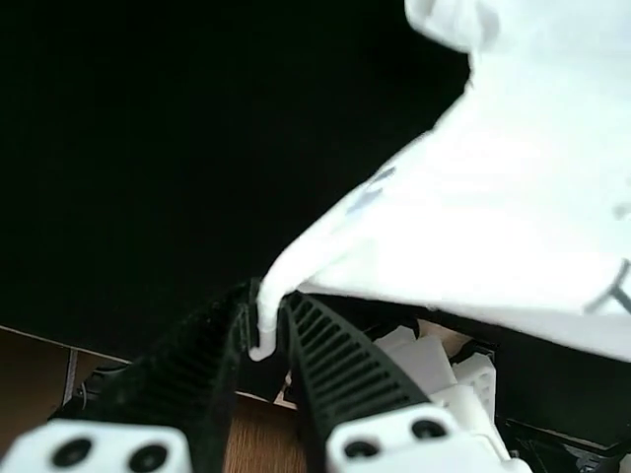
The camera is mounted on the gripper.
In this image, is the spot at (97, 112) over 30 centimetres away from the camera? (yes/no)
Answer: no
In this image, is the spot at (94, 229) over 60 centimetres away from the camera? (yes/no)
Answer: no
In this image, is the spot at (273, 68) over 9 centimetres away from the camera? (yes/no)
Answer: yes
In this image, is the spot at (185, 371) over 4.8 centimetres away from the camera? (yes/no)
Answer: yes
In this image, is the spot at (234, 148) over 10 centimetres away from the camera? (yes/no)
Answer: yes
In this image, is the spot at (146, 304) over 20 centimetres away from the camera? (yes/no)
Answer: yes
